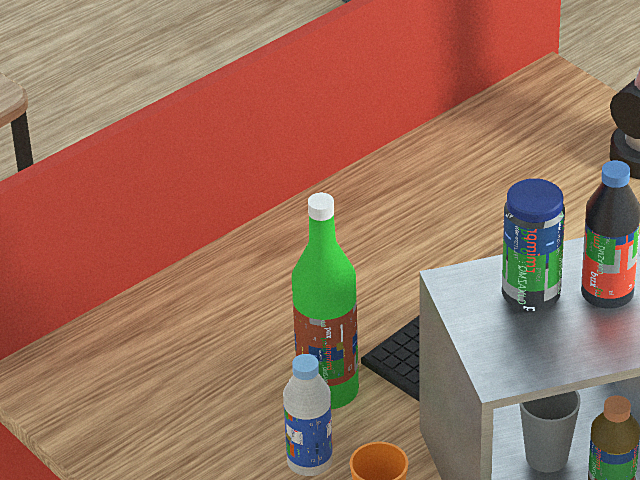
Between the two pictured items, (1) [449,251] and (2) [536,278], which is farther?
(1) [449,251]

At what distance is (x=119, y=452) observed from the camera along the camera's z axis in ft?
9.13

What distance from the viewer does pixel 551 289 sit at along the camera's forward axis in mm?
2552

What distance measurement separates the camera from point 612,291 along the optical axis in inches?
100.60

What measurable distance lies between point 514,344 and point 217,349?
511 mm

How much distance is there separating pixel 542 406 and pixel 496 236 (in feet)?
1.29

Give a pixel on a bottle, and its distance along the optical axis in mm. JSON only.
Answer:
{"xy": [614, 442], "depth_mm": 2628}

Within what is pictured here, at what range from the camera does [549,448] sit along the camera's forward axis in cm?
268.6

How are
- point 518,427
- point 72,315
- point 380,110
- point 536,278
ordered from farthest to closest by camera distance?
point 380,110
point 72,315
point 518,427
point 536,278

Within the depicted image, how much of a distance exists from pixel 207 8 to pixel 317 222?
84.97 inches

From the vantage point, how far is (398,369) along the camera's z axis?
2852 millimetres

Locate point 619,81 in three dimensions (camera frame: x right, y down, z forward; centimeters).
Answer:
(58.6, -31.0, 453.2)

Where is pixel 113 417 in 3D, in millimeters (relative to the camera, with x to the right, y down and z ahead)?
(-252, 217, 2828)

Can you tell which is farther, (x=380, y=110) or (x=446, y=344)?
(x=380, y=110)

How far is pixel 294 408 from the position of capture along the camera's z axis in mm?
2676

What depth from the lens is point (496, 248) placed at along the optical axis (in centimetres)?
304.2

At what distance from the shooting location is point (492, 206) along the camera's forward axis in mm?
3106

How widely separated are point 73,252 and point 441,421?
538 millimetres
